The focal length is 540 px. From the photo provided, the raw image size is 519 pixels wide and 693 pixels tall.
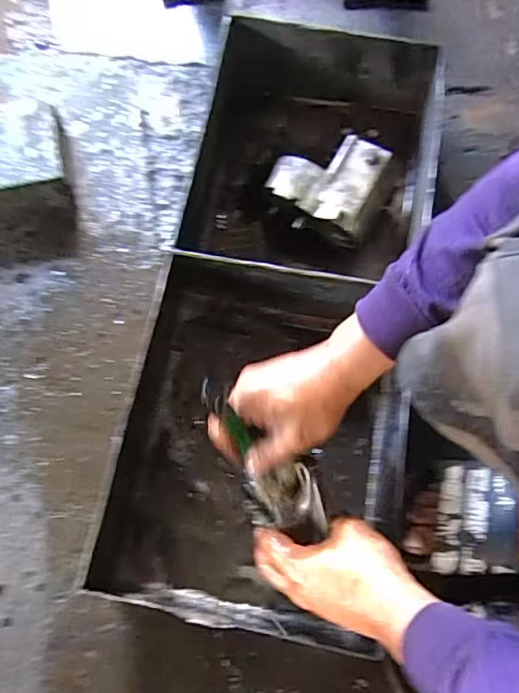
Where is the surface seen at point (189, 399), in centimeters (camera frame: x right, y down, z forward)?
(-8.2, 6.3, 63.4)

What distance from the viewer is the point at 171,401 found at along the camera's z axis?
2.070 ft

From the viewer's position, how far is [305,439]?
0.44 m

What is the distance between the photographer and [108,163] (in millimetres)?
762

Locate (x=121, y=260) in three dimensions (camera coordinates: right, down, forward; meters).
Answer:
(-0.181, -0.112, 0.709)

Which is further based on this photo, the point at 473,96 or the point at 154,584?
the point at 473,96

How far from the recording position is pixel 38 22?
1.87 m

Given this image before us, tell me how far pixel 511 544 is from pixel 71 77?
84.2cm

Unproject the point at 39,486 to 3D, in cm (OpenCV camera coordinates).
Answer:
(-25.4, 16.1, 61.8)

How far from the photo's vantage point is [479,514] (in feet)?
1.82

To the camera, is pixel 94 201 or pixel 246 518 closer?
pixel 246 518

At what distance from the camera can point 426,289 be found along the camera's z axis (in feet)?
1.29

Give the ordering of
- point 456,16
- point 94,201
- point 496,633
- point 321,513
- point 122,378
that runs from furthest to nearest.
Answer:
point 456,16
point 94,201
point 122,378
point 321,513
point 496,633

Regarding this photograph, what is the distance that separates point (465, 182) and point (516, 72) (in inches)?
8.25

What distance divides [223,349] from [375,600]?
13.24 inches

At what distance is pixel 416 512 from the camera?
0.59 metres

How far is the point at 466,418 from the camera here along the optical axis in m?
0.29

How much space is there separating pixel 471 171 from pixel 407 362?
0.55 m

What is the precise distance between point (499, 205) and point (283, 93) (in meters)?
0.49

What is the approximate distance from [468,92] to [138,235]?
520mm

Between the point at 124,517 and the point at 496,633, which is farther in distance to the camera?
the point at 124,517

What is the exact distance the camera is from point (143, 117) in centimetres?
78.0

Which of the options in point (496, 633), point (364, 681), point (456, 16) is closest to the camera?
point (496, 633)
